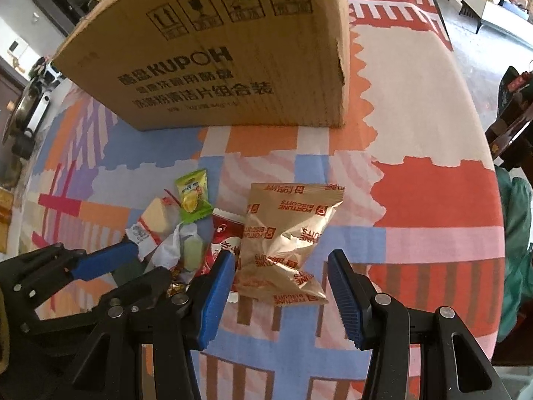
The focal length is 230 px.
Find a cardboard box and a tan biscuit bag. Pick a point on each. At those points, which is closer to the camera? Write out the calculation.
Cardboard box: pixel (231, 31), depth ≈ 9.3 cm
Tan biscuit bag: pixel (288, 218), depth ≈ 12.5 cm
Compare the depths: 9.3 < 12.5
Closer: cardboard box
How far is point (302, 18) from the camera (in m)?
0.081
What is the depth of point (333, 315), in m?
0.135
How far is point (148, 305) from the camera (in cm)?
10.6
